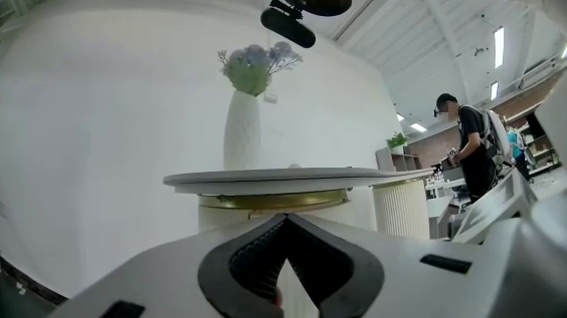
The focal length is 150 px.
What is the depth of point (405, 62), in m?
2.123
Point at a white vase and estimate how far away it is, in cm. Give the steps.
Location: (243, 140)
Opposite edges: (224, 130), (260, 130)
Apparent span = 260 - 224 = 36 px
Physical span ≈ 6.9 cm
Distance = focal length · physical span / apparent span = 150 · 6.9 / 36 = 28.8 cm
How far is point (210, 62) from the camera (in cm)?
83.3
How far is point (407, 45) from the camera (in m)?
1.798
